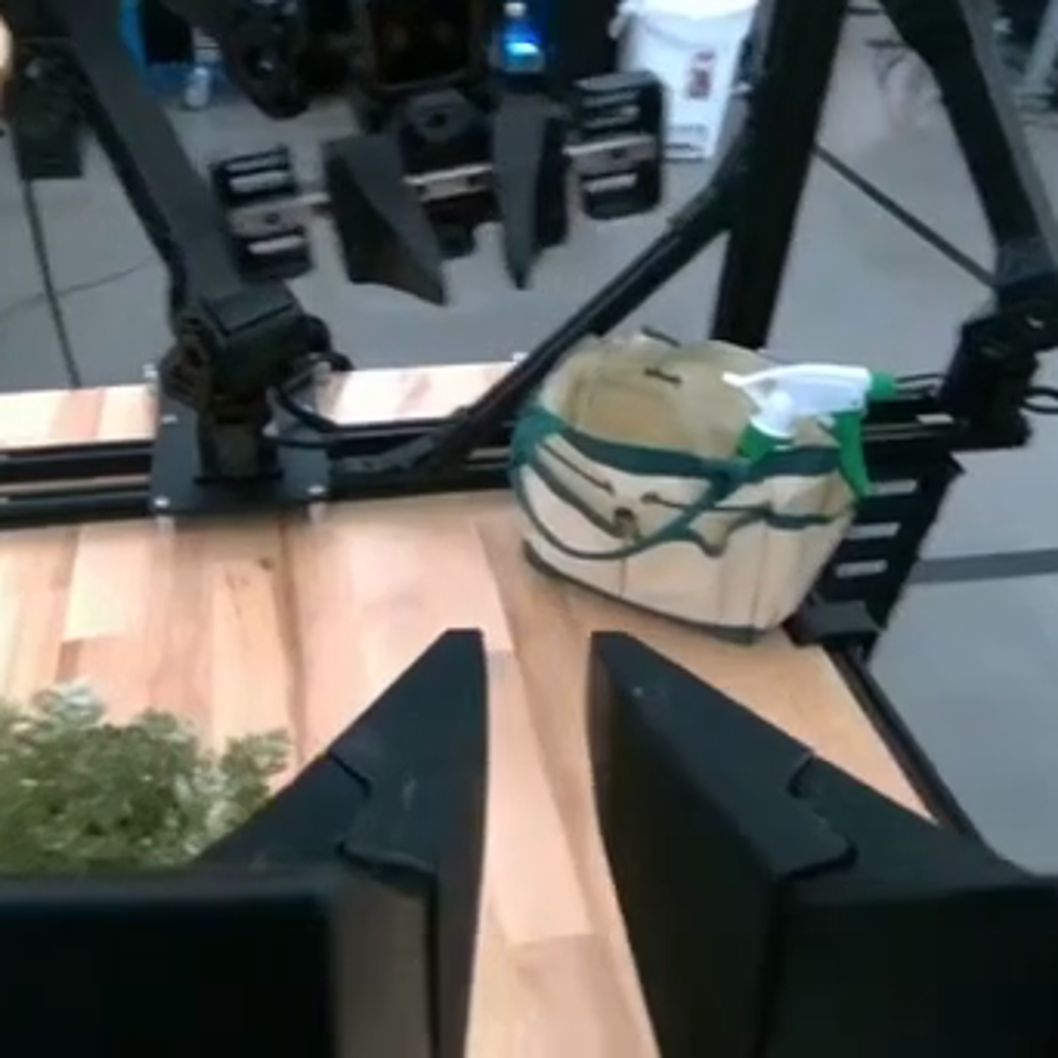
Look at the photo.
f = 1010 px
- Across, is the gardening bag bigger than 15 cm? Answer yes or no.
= yes
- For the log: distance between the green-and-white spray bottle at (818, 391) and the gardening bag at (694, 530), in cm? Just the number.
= 11.0
